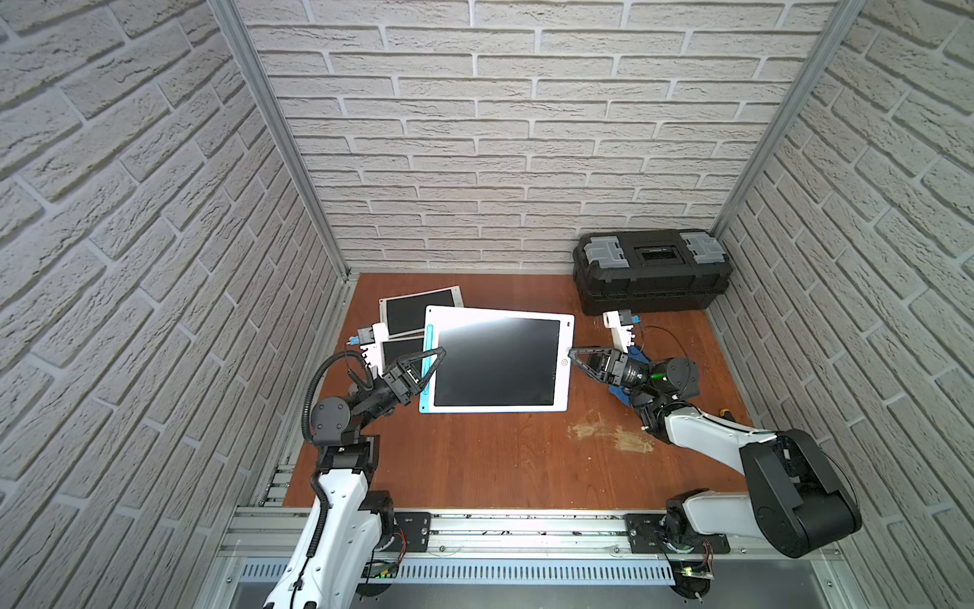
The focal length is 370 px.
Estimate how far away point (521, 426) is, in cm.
90.7
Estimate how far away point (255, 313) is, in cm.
82.6
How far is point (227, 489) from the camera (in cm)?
75.4
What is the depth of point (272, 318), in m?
0.886
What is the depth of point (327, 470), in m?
0.560
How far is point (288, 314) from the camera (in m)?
0.955
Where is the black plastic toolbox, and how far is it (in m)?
(661, 271), 1.030 m
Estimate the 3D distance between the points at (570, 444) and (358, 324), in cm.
69.0
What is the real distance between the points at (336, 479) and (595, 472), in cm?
55.8
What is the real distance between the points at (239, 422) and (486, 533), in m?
0.571
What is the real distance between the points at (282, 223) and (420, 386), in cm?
62.2
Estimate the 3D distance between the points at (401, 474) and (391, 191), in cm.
74.6
